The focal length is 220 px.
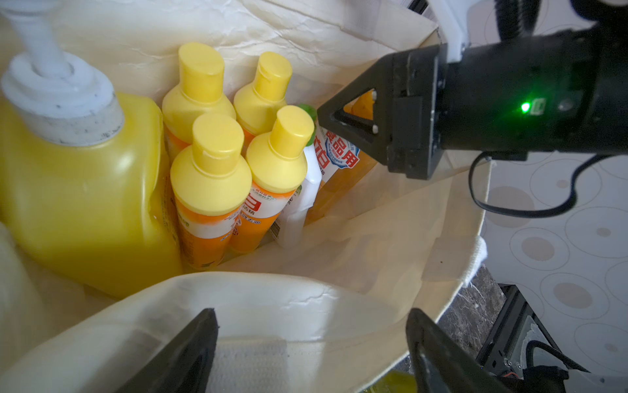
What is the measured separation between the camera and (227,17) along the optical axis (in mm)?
154

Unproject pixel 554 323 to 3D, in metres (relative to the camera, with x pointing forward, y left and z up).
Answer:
(0.553, -0.616, -0.302)

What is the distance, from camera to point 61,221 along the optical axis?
0.361 feet

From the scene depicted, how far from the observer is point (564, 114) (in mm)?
101

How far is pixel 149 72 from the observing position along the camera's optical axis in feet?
0.49

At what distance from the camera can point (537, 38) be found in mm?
107

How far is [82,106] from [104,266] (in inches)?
3.76

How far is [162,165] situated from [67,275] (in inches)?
3.29

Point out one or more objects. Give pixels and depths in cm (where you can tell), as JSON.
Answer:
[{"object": "clear amber bottle", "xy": [340, 183]}, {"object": "white green-capped bottle", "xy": [306, 196], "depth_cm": 26.4}, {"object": "big yellow white-pump jug", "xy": [85, 190], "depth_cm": 11.1}]

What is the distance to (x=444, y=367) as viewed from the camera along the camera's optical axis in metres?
0.07

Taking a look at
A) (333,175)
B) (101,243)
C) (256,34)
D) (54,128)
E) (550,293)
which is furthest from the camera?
(550,293)

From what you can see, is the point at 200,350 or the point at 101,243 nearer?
the point at 200,350

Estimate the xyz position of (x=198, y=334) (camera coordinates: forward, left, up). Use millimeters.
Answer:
(80, 41, -47)

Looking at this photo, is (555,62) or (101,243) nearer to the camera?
(555,62)

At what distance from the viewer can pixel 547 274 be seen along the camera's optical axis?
1.784 feet

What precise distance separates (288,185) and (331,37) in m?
0.13

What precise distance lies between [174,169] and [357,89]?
134 mm

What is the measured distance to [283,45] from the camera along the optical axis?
0.19 m
